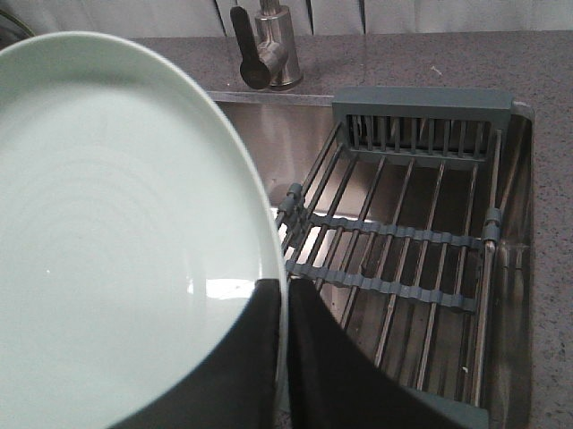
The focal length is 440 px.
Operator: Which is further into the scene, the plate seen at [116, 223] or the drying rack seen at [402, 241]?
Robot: Comparing how far the plate seen at [116, 223] and the drying rack seen at [402, 241] are from the camera, the farther is the drying rack.
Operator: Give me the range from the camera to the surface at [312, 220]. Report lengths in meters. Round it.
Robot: The surface at [312, 220] is at a depth of 0.49 m.
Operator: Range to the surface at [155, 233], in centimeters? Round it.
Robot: Relative to the camera, the surface at [155, 233] sits at a depth of 15 cm.
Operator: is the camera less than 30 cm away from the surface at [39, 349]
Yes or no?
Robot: yes
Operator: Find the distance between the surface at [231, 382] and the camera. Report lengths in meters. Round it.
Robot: The camera is separated from the surface at [231, 382] by 0.07 m.
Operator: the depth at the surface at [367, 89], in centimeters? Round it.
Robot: The range from the camera to the surface at [367, 89] is 53 cm.
